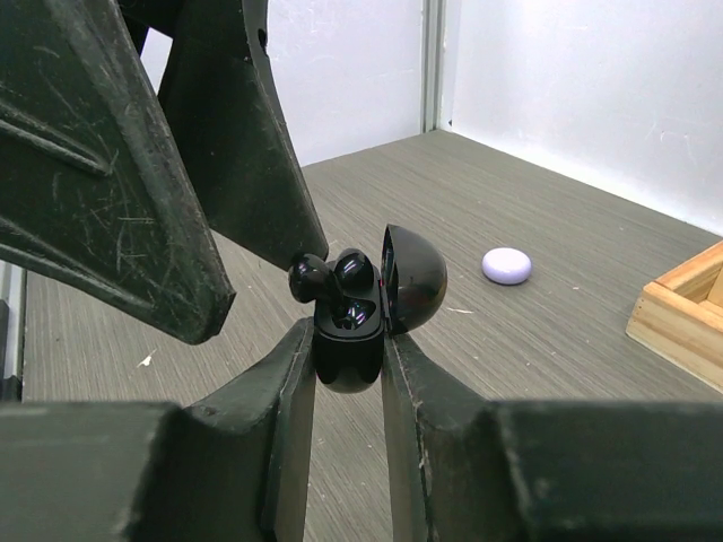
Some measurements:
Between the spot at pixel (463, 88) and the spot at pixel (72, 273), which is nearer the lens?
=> The spot at pixel (72, 273).
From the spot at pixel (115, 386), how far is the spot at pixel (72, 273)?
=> Approx. 33.4 cm.
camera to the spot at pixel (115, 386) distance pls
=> Approx. 37.2 cm.
